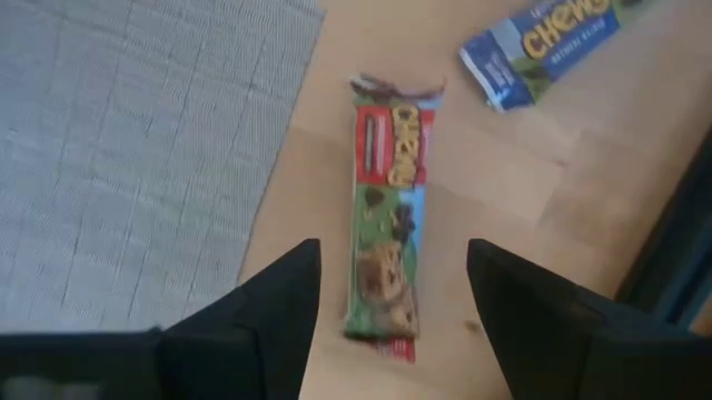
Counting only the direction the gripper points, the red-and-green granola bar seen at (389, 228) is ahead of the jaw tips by 3.5 centimetres.
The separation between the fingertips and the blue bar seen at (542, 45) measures 10.2 centimetres.
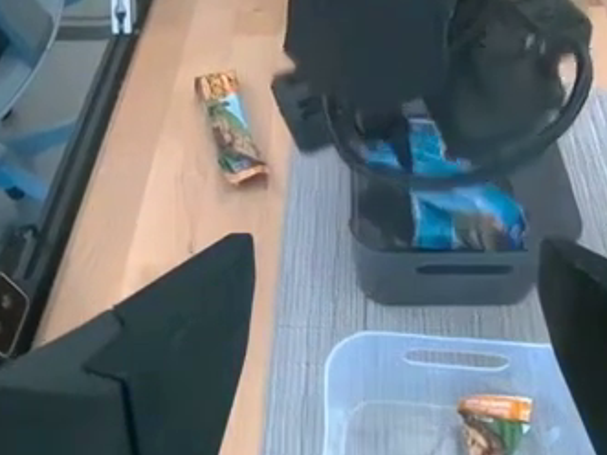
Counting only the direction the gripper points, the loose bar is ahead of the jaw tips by 38.5 centimetres.
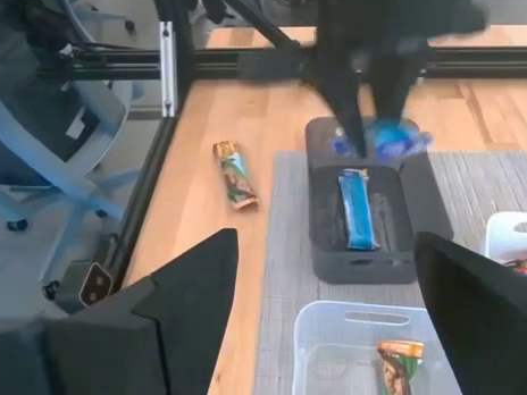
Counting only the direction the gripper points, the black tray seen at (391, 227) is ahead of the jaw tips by 31.2 centimetres.
